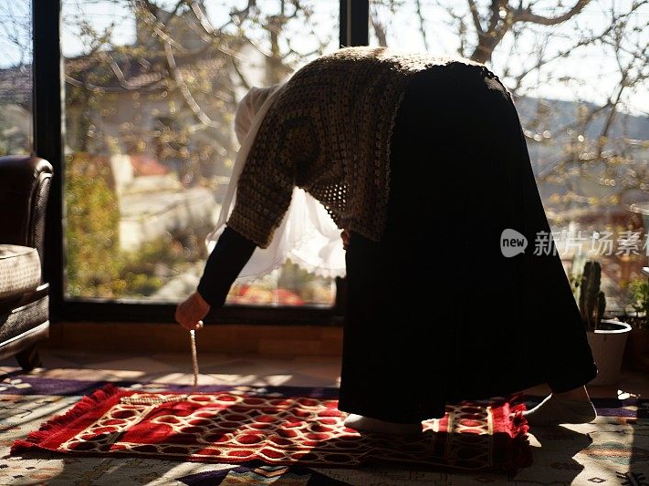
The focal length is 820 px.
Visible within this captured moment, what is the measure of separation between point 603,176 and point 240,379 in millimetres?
1681

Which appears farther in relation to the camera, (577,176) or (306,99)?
(577,176)

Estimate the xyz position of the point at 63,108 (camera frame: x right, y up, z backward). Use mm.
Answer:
(-1133, 582, -3597)

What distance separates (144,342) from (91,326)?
245mm

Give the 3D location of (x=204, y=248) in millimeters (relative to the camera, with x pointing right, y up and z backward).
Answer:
(-522, -24, -3579)

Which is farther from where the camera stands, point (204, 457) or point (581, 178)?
point (581, 178)

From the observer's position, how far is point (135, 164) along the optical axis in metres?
3.58

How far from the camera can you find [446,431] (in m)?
2.34

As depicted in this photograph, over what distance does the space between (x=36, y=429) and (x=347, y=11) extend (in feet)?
6.74

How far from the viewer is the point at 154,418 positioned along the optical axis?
2.46 meters

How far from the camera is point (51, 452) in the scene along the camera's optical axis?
215 cm

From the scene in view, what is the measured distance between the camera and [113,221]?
3617mm

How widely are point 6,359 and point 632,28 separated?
2.86 meters

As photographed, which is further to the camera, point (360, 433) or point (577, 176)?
point (577, 176)

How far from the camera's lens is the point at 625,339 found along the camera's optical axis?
117 inches

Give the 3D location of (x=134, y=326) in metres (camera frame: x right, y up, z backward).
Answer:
(-0.82, -0.36, -3.57)

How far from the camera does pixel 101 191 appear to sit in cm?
362

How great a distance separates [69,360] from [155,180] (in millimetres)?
834

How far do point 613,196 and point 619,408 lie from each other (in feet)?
3.42

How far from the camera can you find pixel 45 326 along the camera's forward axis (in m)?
3.10

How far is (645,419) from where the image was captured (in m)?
2.51
